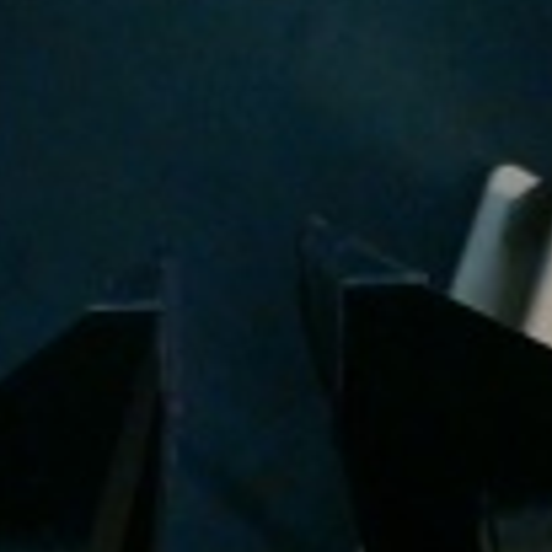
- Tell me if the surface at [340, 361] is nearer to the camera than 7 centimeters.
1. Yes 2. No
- 2
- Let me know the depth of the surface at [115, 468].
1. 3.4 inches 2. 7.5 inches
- 1
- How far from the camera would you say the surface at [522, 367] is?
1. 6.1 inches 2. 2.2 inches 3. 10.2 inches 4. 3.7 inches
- 4
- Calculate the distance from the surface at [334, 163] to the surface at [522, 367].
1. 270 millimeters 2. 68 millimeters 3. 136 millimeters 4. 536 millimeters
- 1
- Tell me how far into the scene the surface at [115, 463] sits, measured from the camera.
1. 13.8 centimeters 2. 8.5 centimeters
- 2
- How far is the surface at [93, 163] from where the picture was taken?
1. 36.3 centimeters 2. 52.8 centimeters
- 1
